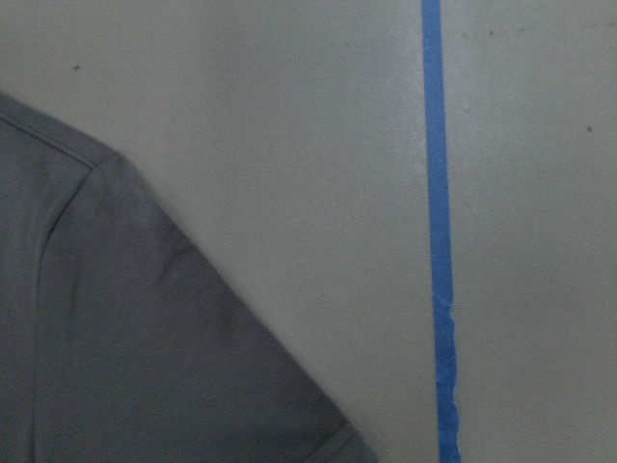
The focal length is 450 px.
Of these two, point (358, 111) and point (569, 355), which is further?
point (358, 111)

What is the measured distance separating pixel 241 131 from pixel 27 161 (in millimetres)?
132

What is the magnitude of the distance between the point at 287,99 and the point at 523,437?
0.209m

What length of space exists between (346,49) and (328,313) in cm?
14.9

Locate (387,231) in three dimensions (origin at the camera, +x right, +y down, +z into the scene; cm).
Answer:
(4.0, 0.1, 23.2)

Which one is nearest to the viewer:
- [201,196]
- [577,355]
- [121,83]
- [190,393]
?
[577,355]

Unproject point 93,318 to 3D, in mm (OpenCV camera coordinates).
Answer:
(-118, 48, 243)

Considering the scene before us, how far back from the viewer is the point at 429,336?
0.219 meters

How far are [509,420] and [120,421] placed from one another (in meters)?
0.193

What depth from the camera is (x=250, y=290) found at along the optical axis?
0.236 m

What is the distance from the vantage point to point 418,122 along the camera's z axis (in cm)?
24.1

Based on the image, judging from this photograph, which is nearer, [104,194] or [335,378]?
[335,378]

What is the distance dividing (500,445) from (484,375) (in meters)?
0.031

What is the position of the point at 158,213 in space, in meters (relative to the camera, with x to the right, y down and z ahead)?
(-0.085, -0.009, 0.250)

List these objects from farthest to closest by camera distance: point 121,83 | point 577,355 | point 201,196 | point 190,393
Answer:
point 121,83 > point 201,196 > point 190,393 > point 577,355

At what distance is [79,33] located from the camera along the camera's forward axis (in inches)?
11.08

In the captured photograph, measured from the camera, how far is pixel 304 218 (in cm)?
23.9

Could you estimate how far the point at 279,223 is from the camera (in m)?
0.241

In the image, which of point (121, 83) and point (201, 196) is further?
point (121, 83)

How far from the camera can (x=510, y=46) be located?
24.3 centimetres

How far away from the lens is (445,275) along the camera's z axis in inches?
8.81

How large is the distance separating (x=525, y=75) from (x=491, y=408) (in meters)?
0.172

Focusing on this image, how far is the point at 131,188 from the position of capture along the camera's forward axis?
10.03 inches
